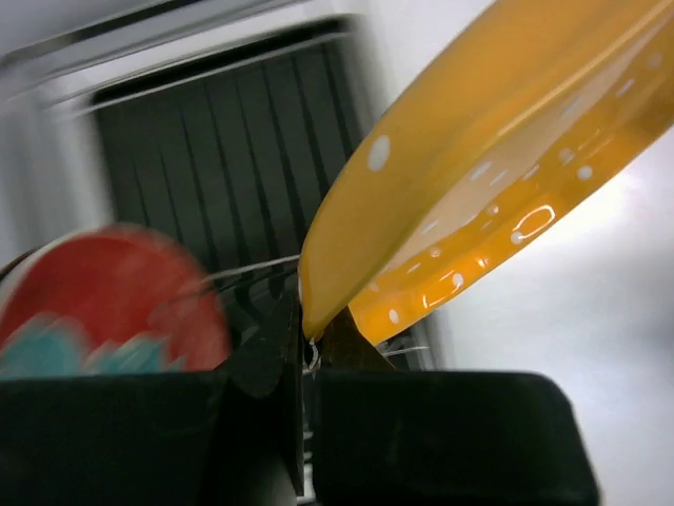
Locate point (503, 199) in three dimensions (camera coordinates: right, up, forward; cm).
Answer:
(7.9, 2.6, 19.9)

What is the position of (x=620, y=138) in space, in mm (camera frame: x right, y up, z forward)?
(126, 52, 184)

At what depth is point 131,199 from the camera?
435 mm

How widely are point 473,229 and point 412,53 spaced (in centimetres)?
30.1

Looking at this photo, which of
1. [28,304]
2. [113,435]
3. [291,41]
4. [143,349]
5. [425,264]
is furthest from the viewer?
[291,41]

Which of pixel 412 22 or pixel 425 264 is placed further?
pixel 412 22

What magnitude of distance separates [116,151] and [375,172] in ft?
1.432

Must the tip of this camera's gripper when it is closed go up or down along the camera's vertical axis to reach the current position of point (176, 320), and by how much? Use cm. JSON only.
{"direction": "down", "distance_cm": 3.9}

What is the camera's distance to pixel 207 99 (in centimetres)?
42.1

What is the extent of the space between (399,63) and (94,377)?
45.9 centimetres

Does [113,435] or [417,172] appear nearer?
[113,435]

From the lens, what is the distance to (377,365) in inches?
3.32

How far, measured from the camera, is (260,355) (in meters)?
0.089

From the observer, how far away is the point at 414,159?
76mm

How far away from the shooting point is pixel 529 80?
6.6 centimetres

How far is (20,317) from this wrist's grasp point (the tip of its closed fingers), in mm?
200

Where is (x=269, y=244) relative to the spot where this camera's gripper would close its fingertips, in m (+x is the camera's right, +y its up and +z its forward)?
(-0.067, 0.028, 0.275)

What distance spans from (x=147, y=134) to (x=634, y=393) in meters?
0.564

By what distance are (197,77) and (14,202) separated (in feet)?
0.873

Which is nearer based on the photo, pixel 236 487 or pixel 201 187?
pixel 236 487

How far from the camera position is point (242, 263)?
42.5 centimetres

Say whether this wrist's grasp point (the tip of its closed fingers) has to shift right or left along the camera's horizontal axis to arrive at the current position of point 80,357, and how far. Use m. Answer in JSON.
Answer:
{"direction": "left", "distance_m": 0.167}

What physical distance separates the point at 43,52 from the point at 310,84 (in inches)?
11.73

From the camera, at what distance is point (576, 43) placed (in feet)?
0.214

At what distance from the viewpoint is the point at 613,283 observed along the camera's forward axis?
412 millimetres

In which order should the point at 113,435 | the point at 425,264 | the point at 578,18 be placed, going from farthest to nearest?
1. the point at 425,264
2. the point at 578,18
3. the point at 113,435

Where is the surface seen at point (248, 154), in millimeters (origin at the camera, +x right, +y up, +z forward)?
(-96, 102, 425)
